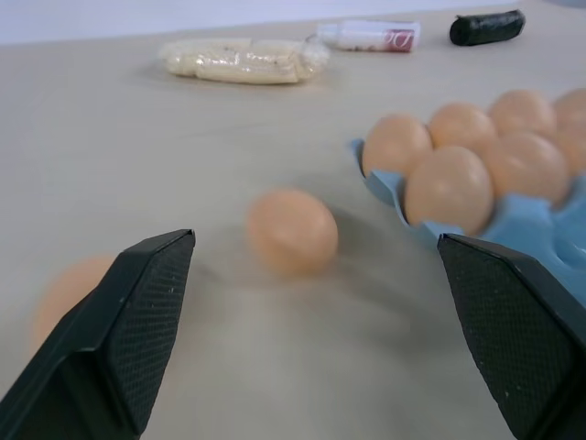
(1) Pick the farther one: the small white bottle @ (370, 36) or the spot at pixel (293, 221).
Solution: small white bottle @ (370, 36)
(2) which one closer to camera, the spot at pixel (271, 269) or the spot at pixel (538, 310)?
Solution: spot at pixel (538, 310)
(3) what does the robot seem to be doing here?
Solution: it seems to be moving eggs into or out of a tray.
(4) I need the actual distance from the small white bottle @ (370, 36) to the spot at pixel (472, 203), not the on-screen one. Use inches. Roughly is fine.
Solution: 16
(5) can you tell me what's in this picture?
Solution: a gripper with two black fingers is over a pale table with brown eggs, some of them in a blue tray, and a clear packet, a white bottle and a dark object lie further back.
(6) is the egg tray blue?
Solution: yes, it's blue
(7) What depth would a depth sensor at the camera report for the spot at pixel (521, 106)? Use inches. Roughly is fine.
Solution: 8
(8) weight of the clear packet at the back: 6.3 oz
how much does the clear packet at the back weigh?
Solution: it weighs 6.3 oz.
